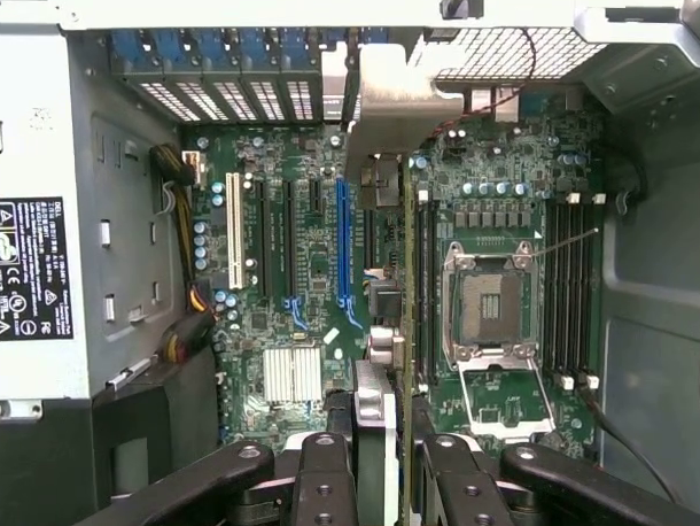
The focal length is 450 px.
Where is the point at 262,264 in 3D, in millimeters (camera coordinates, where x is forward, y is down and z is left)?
(348, 1, 67)

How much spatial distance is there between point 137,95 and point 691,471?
0.405 metres

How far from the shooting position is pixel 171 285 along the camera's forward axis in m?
0.321

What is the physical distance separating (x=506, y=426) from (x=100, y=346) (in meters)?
0.266

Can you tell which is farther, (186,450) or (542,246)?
(542,246)

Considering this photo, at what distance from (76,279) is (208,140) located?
6.86 inches

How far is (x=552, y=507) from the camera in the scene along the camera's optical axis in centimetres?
9.4

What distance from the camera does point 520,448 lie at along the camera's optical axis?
0.336 feet

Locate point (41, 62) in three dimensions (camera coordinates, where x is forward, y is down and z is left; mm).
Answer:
(198, -88, 136)

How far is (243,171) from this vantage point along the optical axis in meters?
0.346

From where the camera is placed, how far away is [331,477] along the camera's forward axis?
87 mm

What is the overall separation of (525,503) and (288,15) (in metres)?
0.198

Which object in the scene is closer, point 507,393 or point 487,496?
point 487,496

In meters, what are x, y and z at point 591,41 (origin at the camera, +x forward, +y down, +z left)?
(0.218, -0.107, -0.116)

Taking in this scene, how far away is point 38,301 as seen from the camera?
20.3 centimetres

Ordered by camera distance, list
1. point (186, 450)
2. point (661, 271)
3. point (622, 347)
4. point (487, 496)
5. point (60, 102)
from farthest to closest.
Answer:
point (622, 347) → point (661, 271) → point (186, 450) → point (60, 102) → point (487, 496)

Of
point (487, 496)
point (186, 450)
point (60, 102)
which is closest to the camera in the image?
point (487, 496)

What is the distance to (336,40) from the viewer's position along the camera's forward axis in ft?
0.768

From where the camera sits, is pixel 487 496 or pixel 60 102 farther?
pixel 60 102

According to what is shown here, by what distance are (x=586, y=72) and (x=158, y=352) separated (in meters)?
0.330

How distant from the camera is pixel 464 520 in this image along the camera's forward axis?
7.4 centimetres

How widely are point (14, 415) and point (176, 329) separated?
96 millimetres

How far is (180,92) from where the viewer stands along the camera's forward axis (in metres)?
0.264
